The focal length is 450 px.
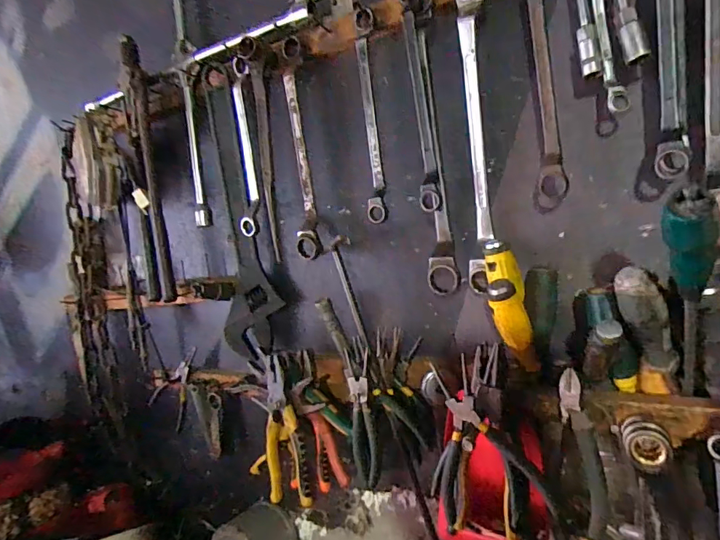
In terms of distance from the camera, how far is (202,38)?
0.713 meters

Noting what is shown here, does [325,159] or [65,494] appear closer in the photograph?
[325,159]

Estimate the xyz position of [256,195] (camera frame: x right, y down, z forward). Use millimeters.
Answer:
(-146, -106, 649)

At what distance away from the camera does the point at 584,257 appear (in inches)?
19.50

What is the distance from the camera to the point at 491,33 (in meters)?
0.495

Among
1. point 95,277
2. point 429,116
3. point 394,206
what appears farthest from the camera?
point 95,277

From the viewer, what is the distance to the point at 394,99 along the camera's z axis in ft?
1.889

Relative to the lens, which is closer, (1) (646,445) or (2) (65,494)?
(1) (646,445)

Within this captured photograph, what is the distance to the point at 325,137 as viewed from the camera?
0.635 m

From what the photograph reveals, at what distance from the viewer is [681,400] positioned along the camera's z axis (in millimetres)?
411

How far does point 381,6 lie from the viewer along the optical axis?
535 millimetres

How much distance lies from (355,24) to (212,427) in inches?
26.40

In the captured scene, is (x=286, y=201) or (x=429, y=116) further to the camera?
(x=286, y=201)

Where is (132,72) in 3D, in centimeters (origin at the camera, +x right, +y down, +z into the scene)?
(-34.0, -29.5, 68.9)

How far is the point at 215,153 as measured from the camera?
0.687 meters

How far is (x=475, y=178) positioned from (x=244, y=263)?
14.48 inches

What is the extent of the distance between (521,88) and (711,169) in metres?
0.205

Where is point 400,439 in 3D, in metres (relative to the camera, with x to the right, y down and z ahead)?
(0.050, 0.212, 0.564)

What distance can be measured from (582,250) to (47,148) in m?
1.041

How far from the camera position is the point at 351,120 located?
2.035ft

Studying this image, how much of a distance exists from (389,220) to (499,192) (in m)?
0.156

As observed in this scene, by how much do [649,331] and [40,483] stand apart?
3.498 feet

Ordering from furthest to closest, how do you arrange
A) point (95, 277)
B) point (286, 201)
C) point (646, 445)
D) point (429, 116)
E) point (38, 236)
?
point (38, 236)
point (95, 277)
point (286, 201)
point (429, 116)
point (646, 445)
